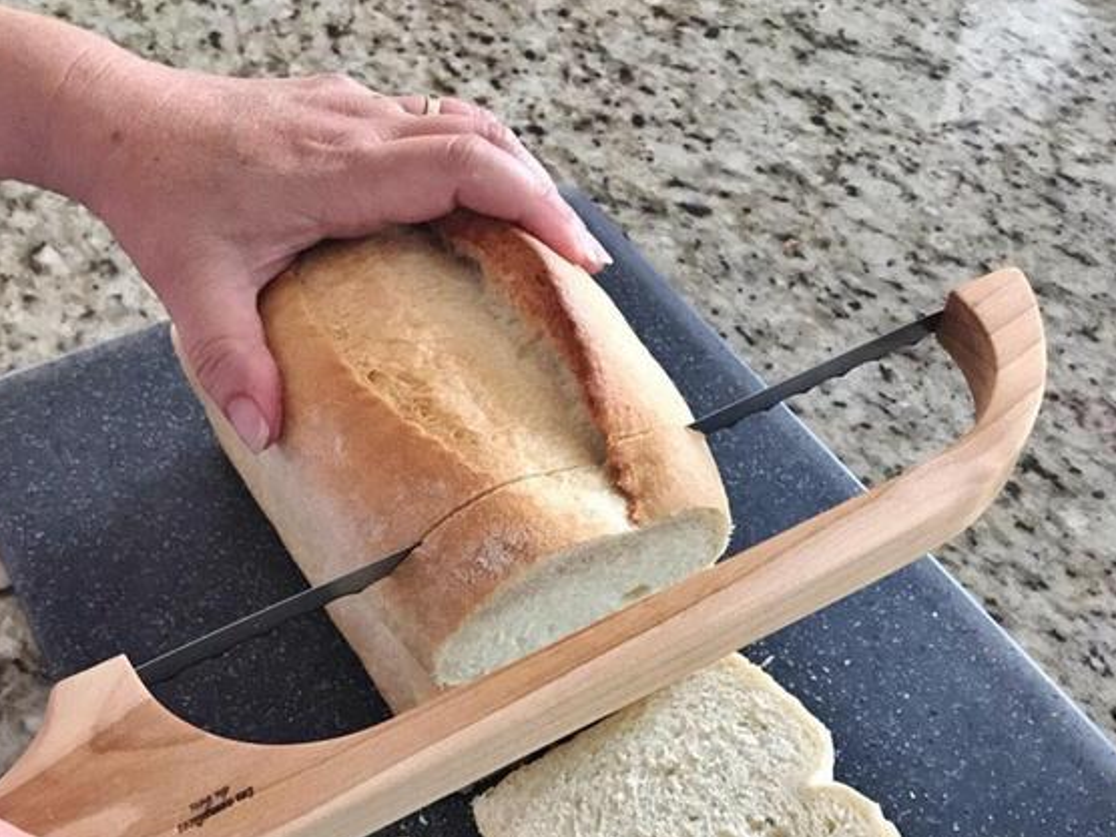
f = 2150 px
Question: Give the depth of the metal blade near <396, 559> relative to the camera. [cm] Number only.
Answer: 59.0

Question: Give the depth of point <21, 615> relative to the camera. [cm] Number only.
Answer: 69.6

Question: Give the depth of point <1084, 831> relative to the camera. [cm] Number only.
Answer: 63.1

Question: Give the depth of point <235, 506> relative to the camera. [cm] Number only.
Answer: 71.2

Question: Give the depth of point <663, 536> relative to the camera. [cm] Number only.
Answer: 60.6

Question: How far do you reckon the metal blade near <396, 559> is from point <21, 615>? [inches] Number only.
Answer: 6.5

